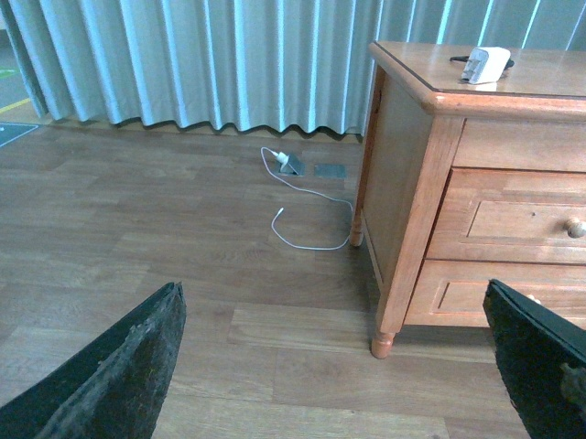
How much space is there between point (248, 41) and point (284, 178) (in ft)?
1.989

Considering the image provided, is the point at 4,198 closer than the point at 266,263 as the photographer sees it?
No

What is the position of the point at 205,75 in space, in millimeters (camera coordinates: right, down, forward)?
(-372, -636, 1549)

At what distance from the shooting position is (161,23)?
1428mm

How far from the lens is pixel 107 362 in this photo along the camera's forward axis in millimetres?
68

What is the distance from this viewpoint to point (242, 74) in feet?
4.992

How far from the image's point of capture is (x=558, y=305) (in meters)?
0.595

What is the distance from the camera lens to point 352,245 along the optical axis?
3.348ft

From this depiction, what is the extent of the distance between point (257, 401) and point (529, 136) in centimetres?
57.5

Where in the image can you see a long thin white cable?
[315,192]

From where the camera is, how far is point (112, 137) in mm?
1616

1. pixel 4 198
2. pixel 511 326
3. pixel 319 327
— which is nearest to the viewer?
pixel 511 326

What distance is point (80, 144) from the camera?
1.544 metres

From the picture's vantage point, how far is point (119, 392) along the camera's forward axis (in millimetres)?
71

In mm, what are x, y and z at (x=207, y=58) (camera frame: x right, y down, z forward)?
(-350, -682, 1487)

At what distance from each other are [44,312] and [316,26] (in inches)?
51.66

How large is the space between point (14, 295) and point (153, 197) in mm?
486
